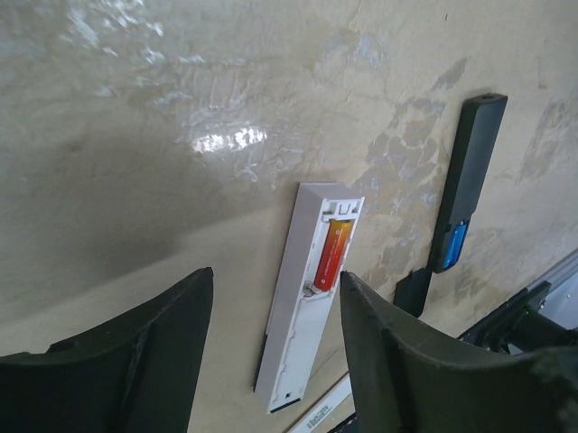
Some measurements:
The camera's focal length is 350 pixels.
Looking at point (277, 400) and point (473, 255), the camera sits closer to point (277, 400).
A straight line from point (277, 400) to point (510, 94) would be 27.8 cm long.
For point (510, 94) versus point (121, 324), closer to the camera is point (121, 324).
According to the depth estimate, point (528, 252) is 47.4 cm from the camera.
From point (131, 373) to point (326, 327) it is 20.3 cm.
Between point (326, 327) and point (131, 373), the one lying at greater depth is point (326, 327).
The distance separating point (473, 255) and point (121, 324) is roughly 36.1 cm.
